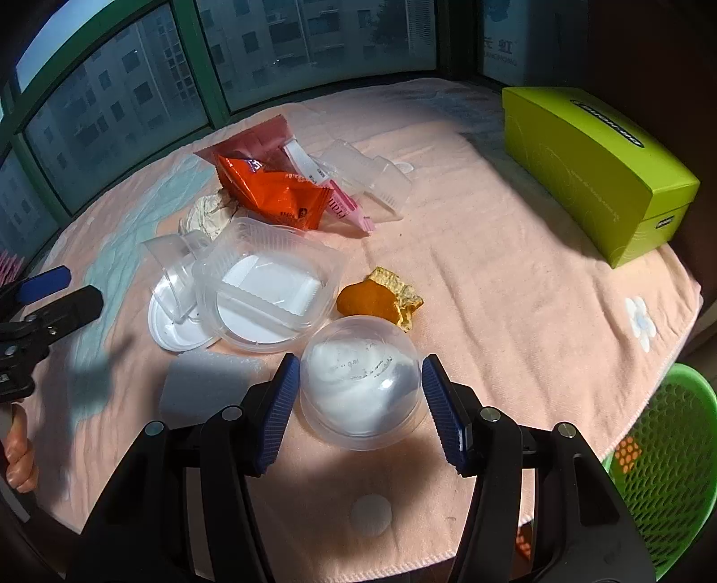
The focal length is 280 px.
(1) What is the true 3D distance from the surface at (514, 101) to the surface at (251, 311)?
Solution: 32.2cm.
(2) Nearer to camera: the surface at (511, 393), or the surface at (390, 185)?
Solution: The surface at (511, 393).
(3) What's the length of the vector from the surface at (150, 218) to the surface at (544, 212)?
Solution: 49.4cm.
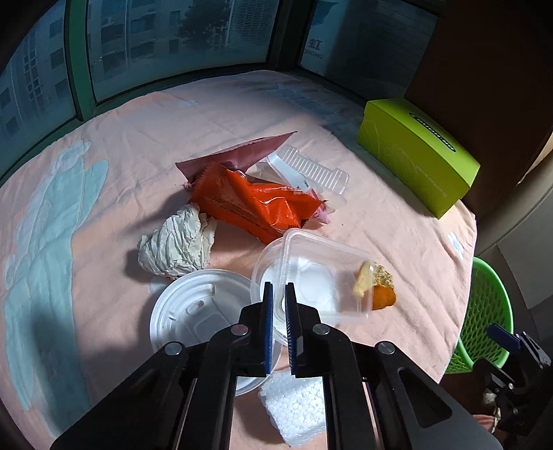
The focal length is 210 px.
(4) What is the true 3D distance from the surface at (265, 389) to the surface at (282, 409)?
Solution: 1.9cm.
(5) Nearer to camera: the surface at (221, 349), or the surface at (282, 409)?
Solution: The surface at (221, 349).
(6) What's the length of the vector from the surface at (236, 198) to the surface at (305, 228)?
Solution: 9.7cm.
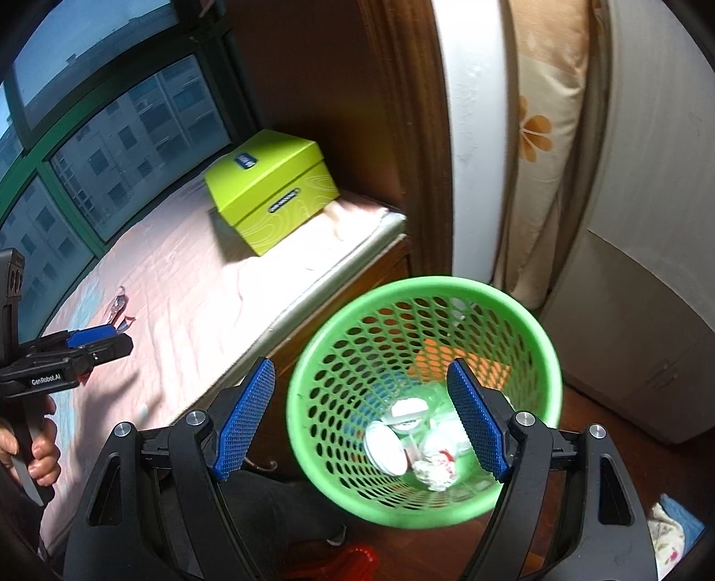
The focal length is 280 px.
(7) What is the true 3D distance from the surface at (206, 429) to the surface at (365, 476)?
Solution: 28.3cm.
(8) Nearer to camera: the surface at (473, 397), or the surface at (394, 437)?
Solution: The surface at (473, 397).
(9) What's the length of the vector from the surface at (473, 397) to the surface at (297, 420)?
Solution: 22.0cm.
